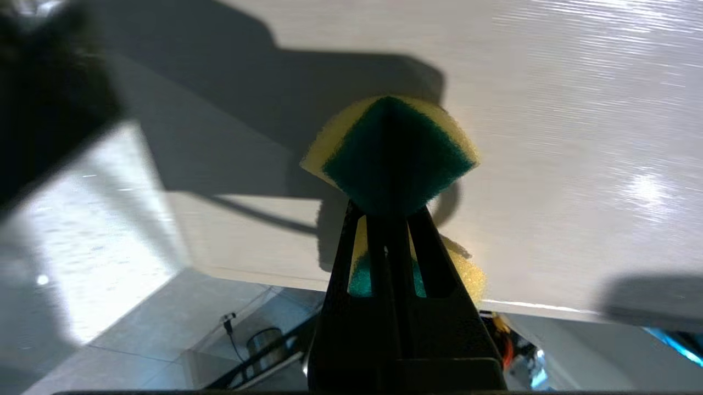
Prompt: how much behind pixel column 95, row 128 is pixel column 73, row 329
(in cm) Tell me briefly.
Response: Something like 5.9 cm.

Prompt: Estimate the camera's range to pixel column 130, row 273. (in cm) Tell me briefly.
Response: It's 23.7 cm away.

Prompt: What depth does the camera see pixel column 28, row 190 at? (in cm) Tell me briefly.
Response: 18.0 cm or so.

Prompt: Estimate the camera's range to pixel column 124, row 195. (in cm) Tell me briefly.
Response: Somewhere near 20.5 cm.

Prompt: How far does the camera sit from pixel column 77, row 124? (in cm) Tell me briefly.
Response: Depth: 18.6 cm.

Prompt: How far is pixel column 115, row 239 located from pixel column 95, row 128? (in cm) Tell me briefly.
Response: Close to 7.1 cm.

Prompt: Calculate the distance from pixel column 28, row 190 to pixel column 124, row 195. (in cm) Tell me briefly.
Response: Close to 4.2 cm.

